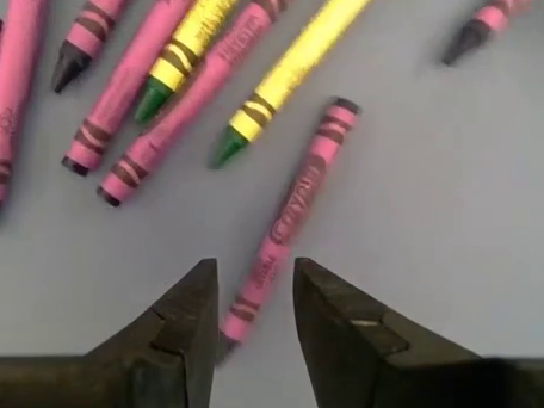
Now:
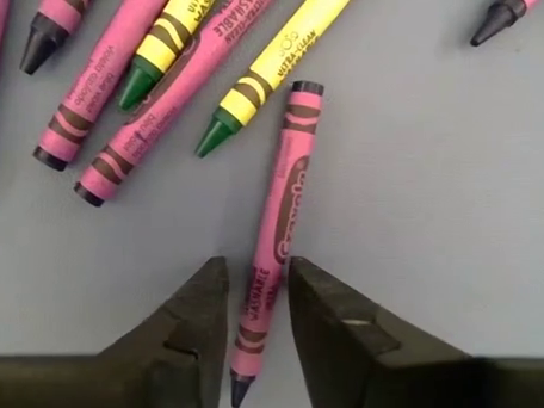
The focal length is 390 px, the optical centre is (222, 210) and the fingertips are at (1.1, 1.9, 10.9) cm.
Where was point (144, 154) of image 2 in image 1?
[158, 162]
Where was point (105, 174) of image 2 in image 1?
[123, 179]
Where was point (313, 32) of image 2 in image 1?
[309, 64]
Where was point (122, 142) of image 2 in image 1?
[137, 151]
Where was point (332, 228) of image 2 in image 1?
[330, 228]
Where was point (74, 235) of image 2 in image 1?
[95, 232]
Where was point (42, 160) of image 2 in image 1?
[69, 167]
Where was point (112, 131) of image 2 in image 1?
[129, 142]
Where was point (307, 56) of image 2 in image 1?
[308, 81]
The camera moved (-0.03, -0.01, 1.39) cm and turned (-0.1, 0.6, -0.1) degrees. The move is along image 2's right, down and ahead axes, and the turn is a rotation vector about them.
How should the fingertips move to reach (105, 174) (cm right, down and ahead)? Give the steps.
Same point in image 1: (123, 179)
Lens distortion: small
Corrected for the turn = (123, 179) rotated by (0.1, -0.6, 0.1) degrees = (119, 178)
Shift in x = 119 − 105 = 14 px
Pixels from centre = 119 − 222 = -103 px
Depth = (focal length × move right − pixels from centre × move ahead) ÷ shift = (390 × (-0.03) − (-103) × 1.39) ÷ 14 = (-11.7 − (-143.17)) ÷ 14 = 131.47 ÷ 14 = 9.4 cm
Right of the camera = (x − centre x) × depth ÷ focal length = (105 − 222) × 9.4 ÷ 390 = -2.8 cm
Down from the camera = (y − centre y) × depth ÷ focal length = (174 − 210) × 9.4 ÷ 390 = -0.9 cm
Offset = (right, down, depth) − fingertips = (-2.8, -0.9, 9.4) − (1.1, 1.9, 10.9) = (-3.9, -2.8, -1.5) cm
Between the fingers? no
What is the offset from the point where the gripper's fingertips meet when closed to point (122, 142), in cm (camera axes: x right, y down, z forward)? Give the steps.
Same point in image 1: (137, 151)
Lens distortion: small
Corrected for the turn = (137, 151) rotated by (0.1, -0.6, 0.1) degrees = (133, 150)
Shift in x = 133 − 122 = 11 px
Pixels from centre = 133 − 222 = -89 px
Depth = (focal length × move right − pixels from centre × move ahead) ÷ shift = (390 × (-0.03) − (-89) × 1.39) ÷ 11 = (-11.7 − (-123.71)) ÷ 11 = 112.01 ÷ 11 = 10.2 cm
Right of the camera = (x − centre x) × depth ÷ focal length = (122 − 222) × 10.2 ÷ 390 = -2.6 cm
Down from the camera = (y − centre y) × depth ÷ focal length = (142 − 210) × 10.2 ÷ 390 = -1.8 cm
Offset = (right, down, depth) − fingertips = (-2.6, -1.8, 10.2) − (1.1, 1.9, 10.9) = (-3.7, -3.7, -0.7) cm
Between the fingers? no
